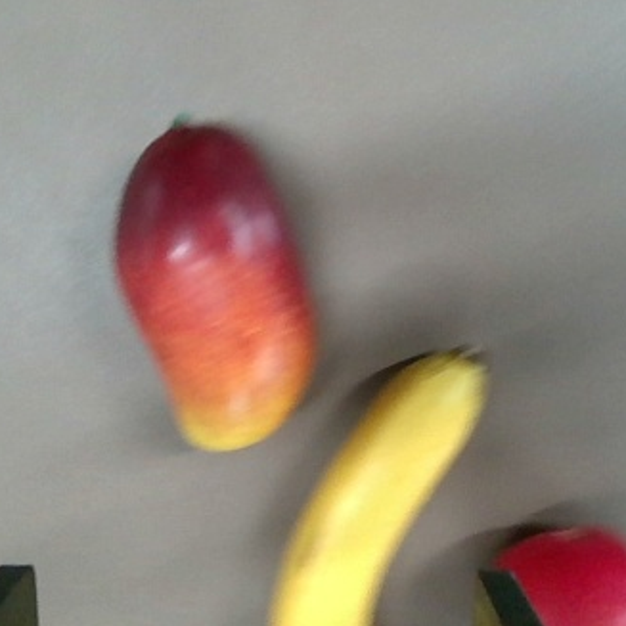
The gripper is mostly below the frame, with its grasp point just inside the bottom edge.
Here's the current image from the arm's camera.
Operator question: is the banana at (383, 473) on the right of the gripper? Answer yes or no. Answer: yes
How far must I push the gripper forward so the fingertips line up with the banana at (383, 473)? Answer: 12.6 cm in the pointing direction.
